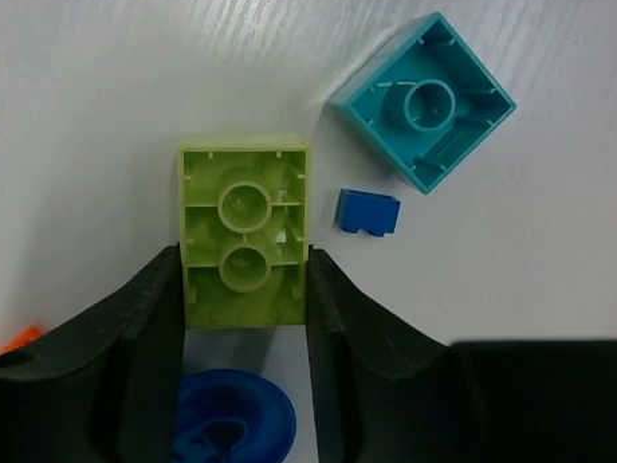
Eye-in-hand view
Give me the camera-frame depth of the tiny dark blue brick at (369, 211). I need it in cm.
Its depth is about 15.0 centimeters.

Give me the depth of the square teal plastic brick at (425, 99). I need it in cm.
Its depth is about 13.3 centimeters.

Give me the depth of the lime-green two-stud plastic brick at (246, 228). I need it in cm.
Its depth is about 12.4 centimeters.

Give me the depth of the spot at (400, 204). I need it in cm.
Its depth is about 15.0 centimeters.

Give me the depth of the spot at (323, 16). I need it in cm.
Its depth is about 13.9 centimeters.

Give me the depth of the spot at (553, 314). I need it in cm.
Its depth is about 17.6 centimeters.

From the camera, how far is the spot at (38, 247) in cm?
Somewhere near 14.2 centimeters.

